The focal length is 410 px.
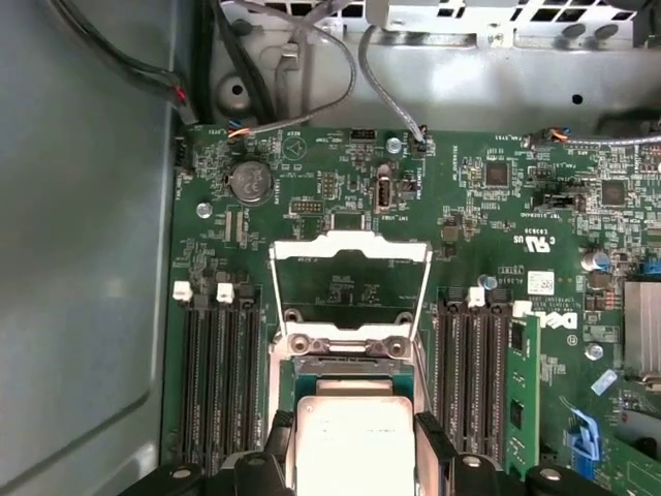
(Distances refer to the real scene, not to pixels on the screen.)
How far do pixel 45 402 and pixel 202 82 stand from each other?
17.3 centimetres

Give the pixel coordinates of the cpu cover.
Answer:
(348, 249)

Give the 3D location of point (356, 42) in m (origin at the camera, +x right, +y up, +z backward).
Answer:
(0.014, 0.115, -0.223)

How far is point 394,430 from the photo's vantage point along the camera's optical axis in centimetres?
14.5

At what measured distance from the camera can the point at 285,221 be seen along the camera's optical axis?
0.205 m

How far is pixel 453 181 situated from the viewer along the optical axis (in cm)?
20.4

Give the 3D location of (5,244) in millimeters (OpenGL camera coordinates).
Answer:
(-86, 2, -106)

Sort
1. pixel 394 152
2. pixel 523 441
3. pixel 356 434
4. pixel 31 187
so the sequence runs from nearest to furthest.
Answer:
1. pixel 31 187
2. pixel 356 434
3. pixel 523 441
4. pixel 394 152

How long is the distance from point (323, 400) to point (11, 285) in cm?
10.2

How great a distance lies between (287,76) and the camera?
0.227 metres

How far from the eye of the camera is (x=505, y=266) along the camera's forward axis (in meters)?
0.201

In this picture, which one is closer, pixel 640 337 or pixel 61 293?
pixel 61 293

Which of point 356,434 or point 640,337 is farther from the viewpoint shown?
point 640,337

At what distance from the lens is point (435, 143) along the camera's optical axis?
205 millimetres

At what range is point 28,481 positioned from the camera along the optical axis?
0.118 metres

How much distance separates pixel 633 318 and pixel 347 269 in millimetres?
137

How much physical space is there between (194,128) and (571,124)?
20.0cm

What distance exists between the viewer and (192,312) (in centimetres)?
19.9
